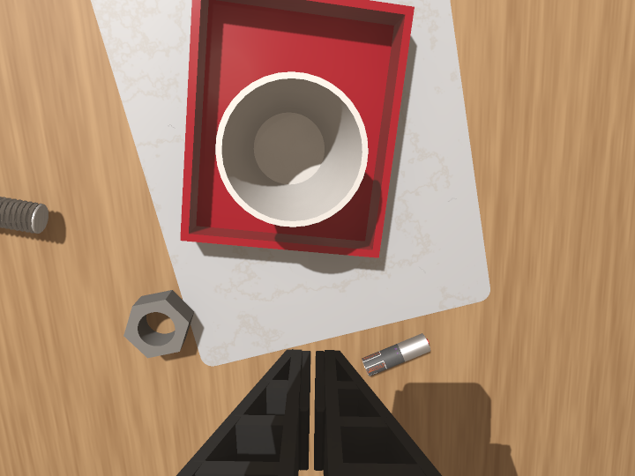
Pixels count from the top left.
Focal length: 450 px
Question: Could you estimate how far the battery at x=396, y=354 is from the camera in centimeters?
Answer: Close to 33.2cm.

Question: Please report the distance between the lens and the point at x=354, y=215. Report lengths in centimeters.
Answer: Close to 31.7cm.

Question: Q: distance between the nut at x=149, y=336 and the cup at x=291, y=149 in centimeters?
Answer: Somewhere around 16.3cm.

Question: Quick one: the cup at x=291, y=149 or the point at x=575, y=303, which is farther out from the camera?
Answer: The point at x=575, y=303 is deeper.

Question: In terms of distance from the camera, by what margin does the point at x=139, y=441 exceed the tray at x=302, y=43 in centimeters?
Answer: 5.4cm more distance.

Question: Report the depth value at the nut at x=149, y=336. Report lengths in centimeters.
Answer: It's roughly 31.6cm from the lens.

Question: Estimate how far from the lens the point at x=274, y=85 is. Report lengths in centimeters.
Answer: Estimated at 22.5cm.

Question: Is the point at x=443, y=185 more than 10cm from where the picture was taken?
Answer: yes

